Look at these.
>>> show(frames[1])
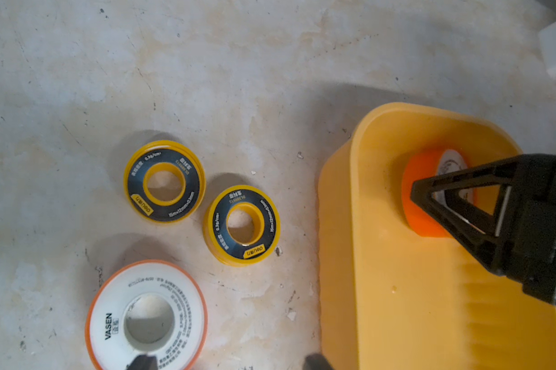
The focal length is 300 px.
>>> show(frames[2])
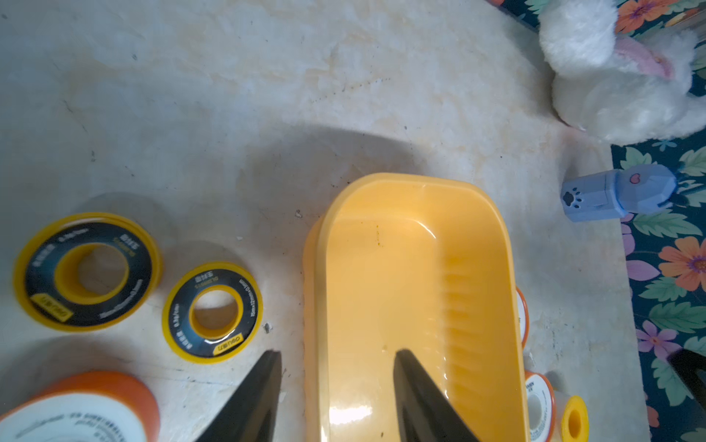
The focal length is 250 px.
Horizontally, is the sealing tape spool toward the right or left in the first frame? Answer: Left.
